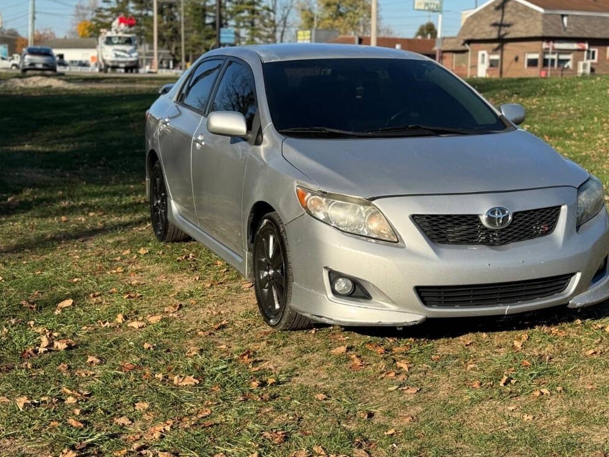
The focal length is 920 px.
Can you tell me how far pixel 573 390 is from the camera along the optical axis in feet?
15.1

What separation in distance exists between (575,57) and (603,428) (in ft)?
216

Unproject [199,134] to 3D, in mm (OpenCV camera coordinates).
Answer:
(-788, -699, 6927)

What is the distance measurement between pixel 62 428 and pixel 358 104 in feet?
9.70

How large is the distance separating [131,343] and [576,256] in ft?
8.78

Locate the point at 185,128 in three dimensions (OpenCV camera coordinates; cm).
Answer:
(-93, -78, 728)

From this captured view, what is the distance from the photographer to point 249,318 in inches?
238

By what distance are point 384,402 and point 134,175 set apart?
9182 millimetres

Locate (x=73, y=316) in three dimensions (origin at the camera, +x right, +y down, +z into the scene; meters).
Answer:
(-1.55, 0.59, 6.21)

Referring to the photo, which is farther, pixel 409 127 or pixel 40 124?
pixel 40 124

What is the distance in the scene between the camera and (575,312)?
5.82 m

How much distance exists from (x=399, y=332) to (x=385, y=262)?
859 millimetres

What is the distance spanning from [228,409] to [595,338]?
7.36 ft

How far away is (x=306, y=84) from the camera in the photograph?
6.31 metres

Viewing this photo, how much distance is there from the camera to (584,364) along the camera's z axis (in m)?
4.94

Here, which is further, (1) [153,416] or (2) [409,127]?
(2) [409,127]

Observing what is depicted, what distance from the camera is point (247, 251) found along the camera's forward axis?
5913 millimetres

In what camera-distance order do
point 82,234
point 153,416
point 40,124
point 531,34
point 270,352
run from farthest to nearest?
point 531,34, point 40,124, point 82,234, point 270,352, point 153,416

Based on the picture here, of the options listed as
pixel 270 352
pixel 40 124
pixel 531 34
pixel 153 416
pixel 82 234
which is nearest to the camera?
pixel 153 416

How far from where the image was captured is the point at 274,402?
4.60m

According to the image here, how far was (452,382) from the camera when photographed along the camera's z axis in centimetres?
477

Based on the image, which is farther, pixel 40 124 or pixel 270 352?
pixel 40 124

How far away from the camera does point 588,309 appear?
590 centimetres
